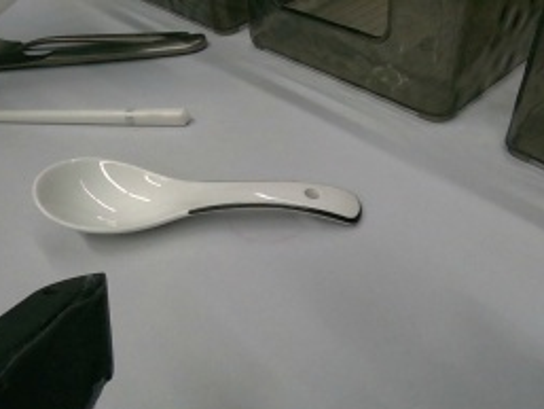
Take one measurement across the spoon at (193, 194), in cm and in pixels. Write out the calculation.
Actual size ≈ 13.1 cm
Endpoints: (34, 194), (354, 194)
Apparent size = 354 - 34 = 320 px
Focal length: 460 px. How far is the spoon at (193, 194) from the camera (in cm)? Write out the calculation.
Distance from the camera = focal length × actual size / apparent size = 460 × 13.1 / 320 = 18.8 cm
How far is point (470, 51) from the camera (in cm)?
20.4
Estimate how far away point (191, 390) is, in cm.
14.7
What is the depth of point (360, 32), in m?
0.223
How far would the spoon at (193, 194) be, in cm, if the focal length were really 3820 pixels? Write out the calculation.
Distance from the camera = focal length × actual size / apparent size = 3820 × 13.1 / 320 = 156.4 cm
